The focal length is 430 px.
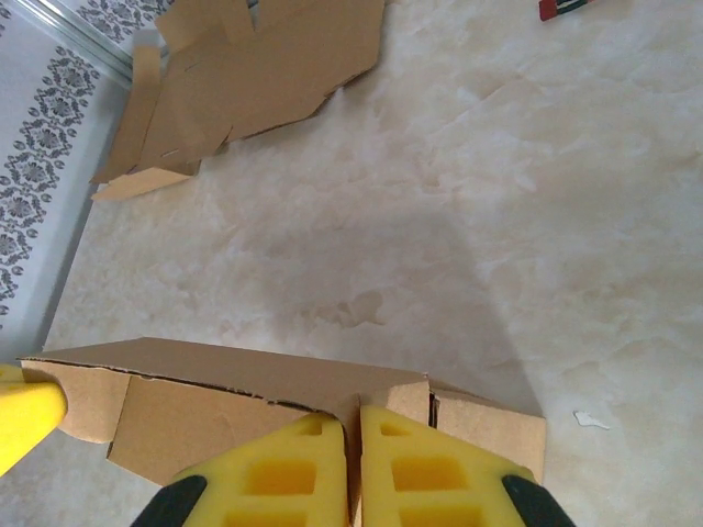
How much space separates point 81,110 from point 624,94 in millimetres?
782

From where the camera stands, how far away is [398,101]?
1.224 ft

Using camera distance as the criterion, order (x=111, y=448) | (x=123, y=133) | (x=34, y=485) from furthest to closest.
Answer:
(x=123, y=133)
(x=34, y=485)
(x=111, y=448)

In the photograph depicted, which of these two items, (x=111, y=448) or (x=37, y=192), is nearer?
(x=111, y=448)

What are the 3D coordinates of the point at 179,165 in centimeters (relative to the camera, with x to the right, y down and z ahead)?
(-20.3, -12.1, 50.8)

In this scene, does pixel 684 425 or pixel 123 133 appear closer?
pixel 684 425

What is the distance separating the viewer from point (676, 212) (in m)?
0.23

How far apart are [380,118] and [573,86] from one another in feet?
0.51

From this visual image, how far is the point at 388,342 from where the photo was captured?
302mm

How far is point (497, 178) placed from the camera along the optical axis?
0.30 m

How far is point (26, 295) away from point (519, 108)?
2.309ft

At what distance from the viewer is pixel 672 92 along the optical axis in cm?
25.3

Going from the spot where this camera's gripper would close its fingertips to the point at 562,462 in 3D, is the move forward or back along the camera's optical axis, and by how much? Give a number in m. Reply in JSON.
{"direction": "forward", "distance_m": 0.130}

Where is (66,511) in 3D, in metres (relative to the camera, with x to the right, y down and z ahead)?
(-0.295, 0.252, 0.442)

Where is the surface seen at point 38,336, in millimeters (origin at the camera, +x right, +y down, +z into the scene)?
(-471, 103, 643)

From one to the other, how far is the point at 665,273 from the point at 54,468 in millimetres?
604

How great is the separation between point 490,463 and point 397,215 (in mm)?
277

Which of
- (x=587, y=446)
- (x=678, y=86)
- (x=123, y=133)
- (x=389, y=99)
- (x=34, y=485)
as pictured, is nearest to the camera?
(x=587, y=446)

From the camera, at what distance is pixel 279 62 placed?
489mm

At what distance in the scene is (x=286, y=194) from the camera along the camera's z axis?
0.41 metres

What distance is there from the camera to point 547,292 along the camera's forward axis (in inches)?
10.03

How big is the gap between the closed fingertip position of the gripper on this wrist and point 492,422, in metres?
0.10

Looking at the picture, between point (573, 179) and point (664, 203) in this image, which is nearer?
point (664, 203)

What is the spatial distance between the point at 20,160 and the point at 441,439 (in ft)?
2.58

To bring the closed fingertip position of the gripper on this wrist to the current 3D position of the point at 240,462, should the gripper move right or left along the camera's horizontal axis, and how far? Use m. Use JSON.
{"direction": "left", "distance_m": 0.018}

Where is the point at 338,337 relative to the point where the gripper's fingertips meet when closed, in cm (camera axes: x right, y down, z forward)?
(-1.0, 1.7, 23.4)

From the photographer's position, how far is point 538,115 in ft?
0.97
